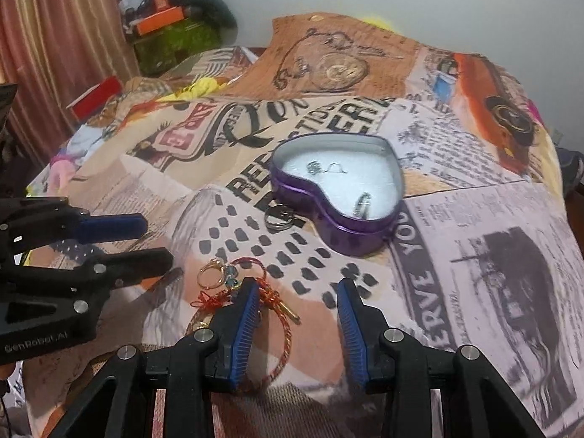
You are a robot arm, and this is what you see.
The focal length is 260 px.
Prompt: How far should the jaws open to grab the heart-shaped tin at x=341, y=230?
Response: about 94 mm

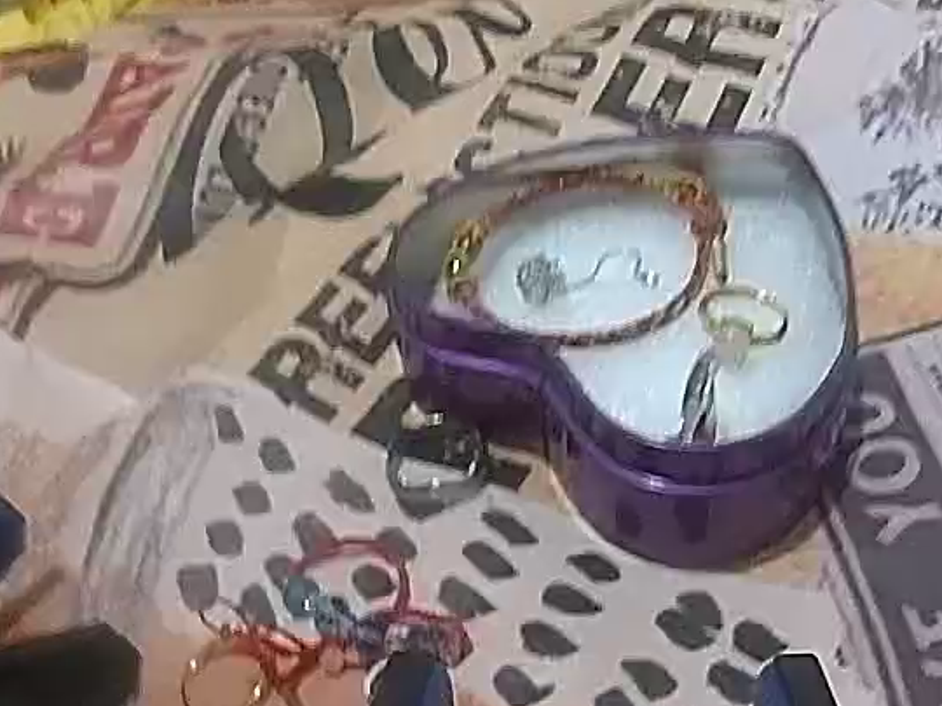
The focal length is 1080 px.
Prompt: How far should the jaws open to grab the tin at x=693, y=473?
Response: about 96 mm

